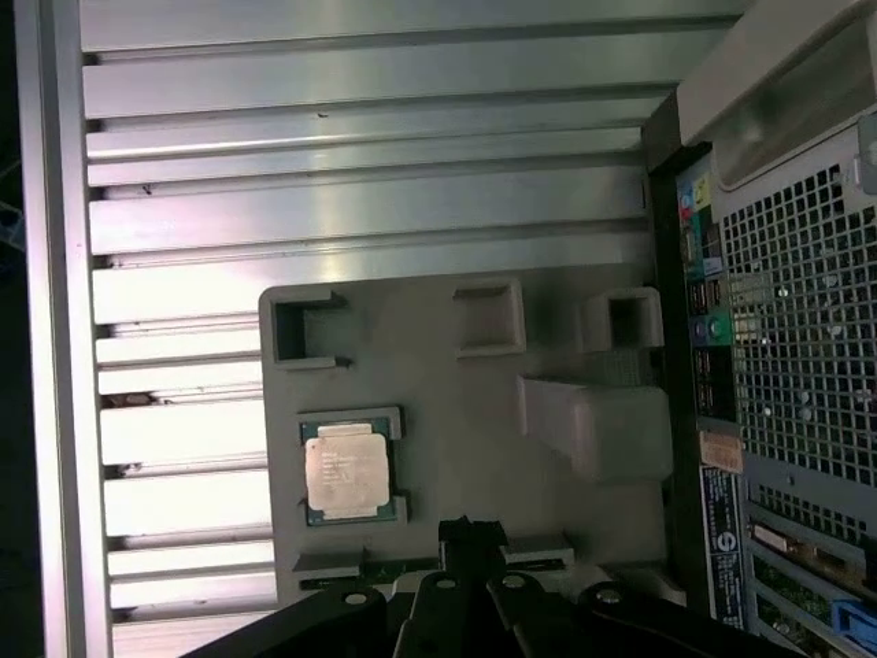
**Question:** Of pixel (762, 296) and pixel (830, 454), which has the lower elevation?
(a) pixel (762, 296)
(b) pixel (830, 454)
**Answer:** a

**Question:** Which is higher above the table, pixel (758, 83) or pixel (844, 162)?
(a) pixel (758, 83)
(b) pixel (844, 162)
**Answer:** b

